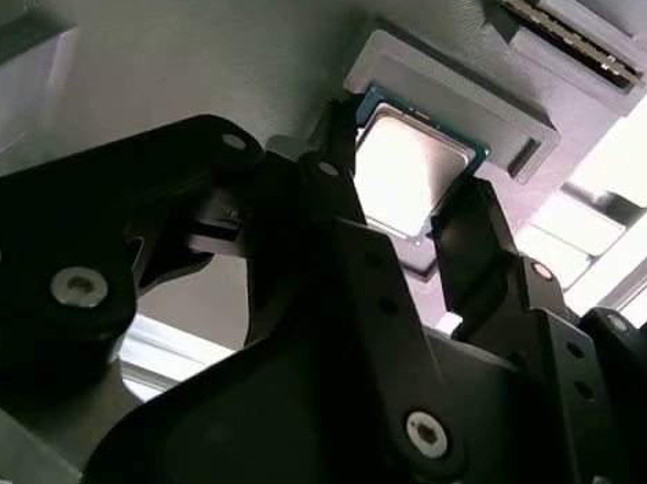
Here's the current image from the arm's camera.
Estimate the camera's range to the spot at pixel (468, 47). Reply in plain English.

About 13.9 cm from the camera.

Guess how far the spot at pixel (427, 338) is from the lens. Reply in plain English.

It's 8.6 cm away.

Compute the depth of the spot at pixel (24, 402) in camera coordinates. Reply in plain English.

About 6.7 cm.

